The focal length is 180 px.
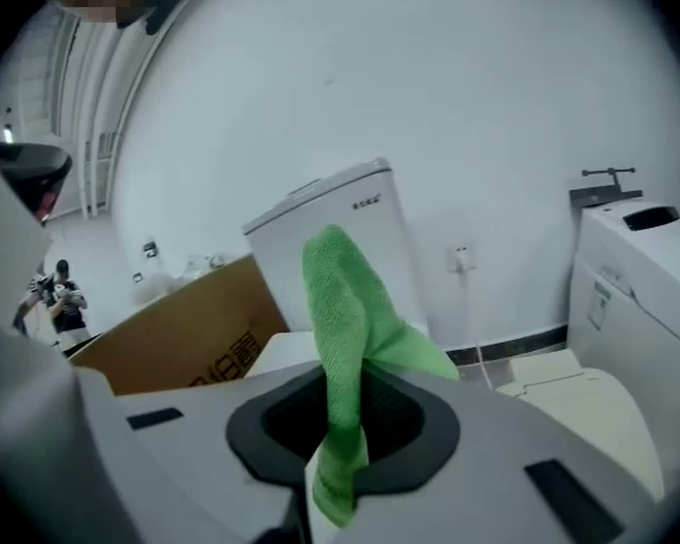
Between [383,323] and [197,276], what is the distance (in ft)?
2.499

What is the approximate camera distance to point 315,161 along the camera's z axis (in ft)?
1.579

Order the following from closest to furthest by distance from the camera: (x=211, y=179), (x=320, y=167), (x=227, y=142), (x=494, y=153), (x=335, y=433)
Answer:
(x=335, y=433)
(x=494, y=153)
(x=320, y=167)
(x=227, y=142)
(x=211, y=179)

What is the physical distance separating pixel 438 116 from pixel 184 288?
0.725 metres

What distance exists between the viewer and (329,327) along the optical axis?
9.7 cm

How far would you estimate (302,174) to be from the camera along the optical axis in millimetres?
509

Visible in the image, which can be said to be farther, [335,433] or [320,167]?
[320,167]

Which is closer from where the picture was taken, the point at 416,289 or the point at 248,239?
the point at 416,289

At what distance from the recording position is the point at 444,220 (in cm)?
41.9

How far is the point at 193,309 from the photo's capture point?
0.350 metres

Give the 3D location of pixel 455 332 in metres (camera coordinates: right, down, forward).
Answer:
(0.383, 0.202, 0.515)

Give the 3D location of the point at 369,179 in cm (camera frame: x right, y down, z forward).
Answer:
(4.5, -14.8, 26.6)

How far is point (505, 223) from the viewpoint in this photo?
0.355m

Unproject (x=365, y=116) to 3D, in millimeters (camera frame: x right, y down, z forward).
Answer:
(62, -413, 387)

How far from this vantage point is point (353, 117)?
39.8 cm

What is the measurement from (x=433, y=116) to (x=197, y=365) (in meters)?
0.809

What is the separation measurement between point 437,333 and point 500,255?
317 millimetres

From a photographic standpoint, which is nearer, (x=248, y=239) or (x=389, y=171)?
(x=389, y=171)

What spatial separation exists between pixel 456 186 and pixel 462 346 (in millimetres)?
521

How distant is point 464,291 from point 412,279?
0.951 feet

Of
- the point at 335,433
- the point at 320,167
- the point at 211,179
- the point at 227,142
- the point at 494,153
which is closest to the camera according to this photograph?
the point at 335,433

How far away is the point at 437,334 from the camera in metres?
0.541

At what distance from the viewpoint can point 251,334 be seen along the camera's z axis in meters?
0.468
